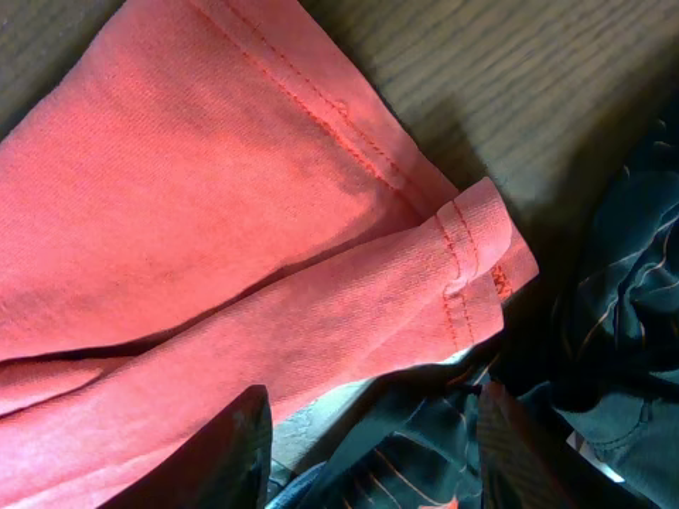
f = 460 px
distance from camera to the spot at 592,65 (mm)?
141 mm, roughly.

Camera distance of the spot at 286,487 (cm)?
Looks like 21.4 cm.

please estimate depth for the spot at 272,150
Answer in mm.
Approximately 139 mm.

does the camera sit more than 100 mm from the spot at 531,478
No.

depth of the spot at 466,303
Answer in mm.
I'd say 149 mm.

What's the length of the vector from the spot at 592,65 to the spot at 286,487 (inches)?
It comes to 8.3 in.

